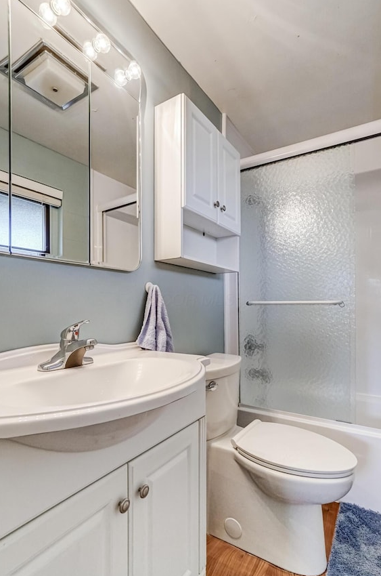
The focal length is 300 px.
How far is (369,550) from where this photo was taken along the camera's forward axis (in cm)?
117

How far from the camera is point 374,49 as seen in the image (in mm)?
1537

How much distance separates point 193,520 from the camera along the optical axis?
84cm

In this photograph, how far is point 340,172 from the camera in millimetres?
1771

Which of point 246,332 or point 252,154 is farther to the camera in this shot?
point 252,154

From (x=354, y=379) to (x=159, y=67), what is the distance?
1956mm

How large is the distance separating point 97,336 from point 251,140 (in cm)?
200

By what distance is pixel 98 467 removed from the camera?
57cm

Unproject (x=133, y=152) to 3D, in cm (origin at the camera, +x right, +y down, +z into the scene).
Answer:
(-25, -59, 132)

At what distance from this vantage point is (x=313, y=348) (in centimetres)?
179

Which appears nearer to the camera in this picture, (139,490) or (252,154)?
(139,490)

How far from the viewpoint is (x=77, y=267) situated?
1057 millimetres

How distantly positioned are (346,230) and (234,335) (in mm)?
938

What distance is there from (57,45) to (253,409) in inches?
78.1

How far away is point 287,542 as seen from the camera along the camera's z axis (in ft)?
3.62

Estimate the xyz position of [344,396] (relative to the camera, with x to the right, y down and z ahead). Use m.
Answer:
(0.88, 0.62, 1.68)

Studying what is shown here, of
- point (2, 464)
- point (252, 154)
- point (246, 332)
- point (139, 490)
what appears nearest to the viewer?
point (2, 464)

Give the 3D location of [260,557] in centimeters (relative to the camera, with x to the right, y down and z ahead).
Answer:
(28, 108, 115)

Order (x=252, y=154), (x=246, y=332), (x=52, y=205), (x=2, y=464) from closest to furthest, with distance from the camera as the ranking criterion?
(x=2, y=464) → (x=52, y=205) → (x=246, y=332) → (x=252, y=154)

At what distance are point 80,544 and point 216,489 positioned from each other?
896 millimetres

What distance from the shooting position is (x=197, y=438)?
89 cm

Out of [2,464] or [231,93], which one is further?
[231,93]

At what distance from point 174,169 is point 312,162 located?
95 centimetres
